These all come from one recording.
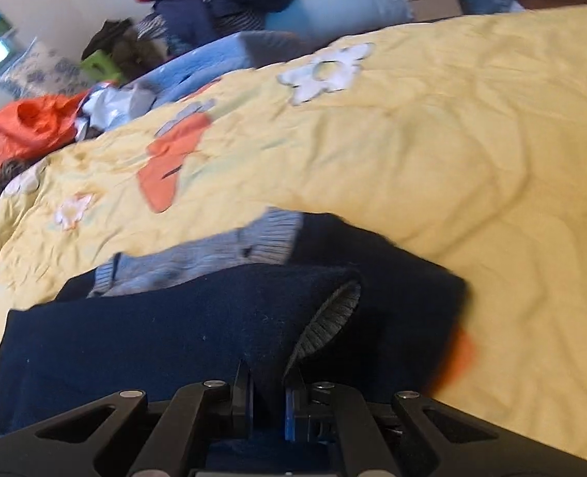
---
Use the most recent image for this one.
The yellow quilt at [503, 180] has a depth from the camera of 8.2 inches.
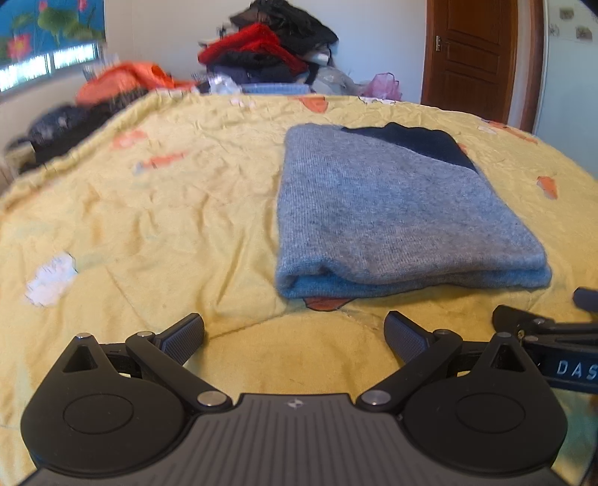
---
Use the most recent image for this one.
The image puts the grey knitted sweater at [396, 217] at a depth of 7.5 inches.
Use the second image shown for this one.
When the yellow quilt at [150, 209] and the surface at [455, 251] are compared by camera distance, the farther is the yellow quilt at [150, 209].
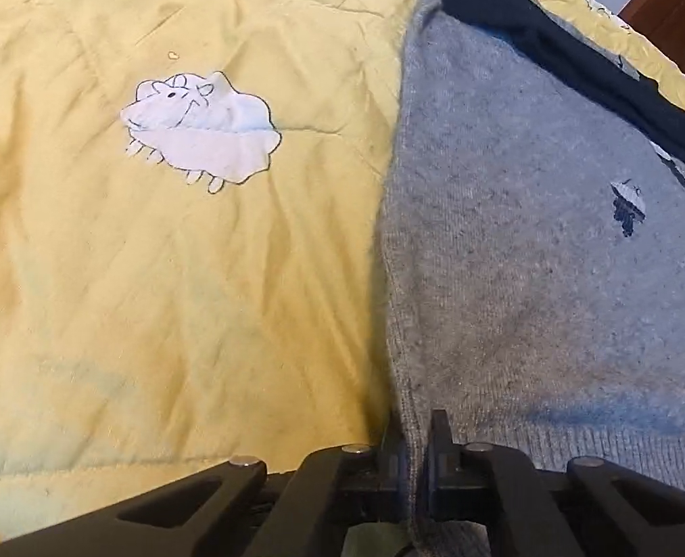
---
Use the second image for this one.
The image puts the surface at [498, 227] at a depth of 7.1 inches.
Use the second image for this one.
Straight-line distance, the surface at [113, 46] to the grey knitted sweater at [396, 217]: 113.1 inches.
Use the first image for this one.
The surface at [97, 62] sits 75.8 inches from the camera.
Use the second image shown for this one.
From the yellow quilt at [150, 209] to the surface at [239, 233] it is 4.0 inches.
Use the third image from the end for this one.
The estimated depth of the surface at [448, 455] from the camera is 2.3 inches.
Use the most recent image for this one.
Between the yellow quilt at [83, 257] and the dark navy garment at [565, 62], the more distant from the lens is the dark navy garment.
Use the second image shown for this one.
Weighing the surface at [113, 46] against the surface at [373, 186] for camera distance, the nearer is the surface at [373, 186].
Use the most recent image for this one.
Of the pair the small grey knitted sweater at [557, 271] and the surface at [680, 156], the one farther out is the surface at [680, 156].
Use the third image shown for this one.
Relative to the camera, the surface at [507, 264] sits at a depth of 8.6 inches.
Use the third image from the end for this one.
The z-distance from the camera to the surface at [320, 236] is 9.3 inches.
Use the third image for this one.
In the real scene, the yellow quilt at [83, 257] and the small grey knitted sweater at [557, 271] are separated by 8.0 inches, point to point.
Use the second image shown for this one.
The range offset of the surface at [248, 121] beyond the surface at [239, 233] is 10.0 inches.
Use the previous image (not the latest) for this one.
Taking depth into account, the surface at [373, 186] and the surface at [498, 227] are 4.3 inches apart.
